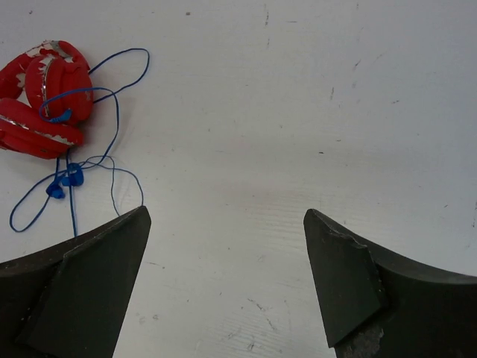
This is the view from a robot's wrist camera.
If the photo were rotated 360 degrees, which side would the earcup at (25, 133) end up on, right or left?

Left

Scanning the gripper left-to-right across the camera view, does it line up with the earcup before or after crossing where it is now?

Before

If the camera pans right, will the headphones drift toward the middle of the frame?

No

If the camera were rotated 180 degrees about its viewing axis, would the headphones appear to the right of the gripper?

Yes

